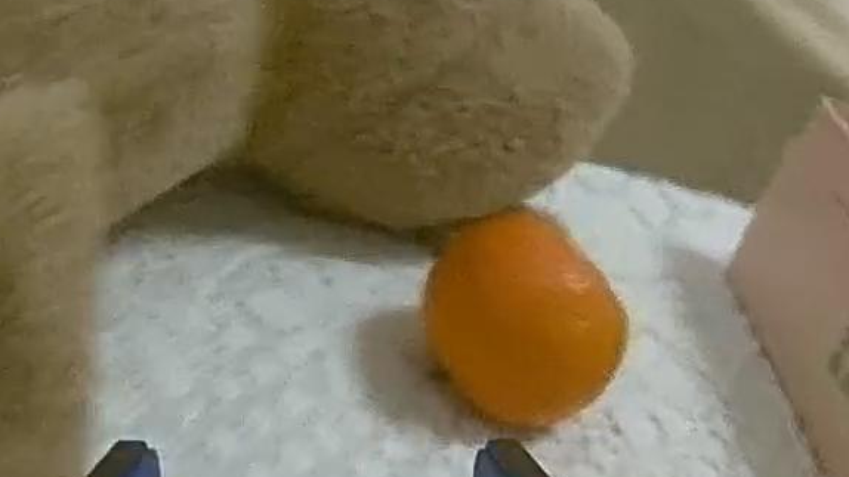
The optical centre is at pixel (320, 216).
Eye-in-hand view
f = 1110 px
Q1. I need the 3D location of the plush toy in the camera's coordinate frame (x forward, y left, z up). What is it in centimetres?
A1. (20.5, 2.8, 3.3)

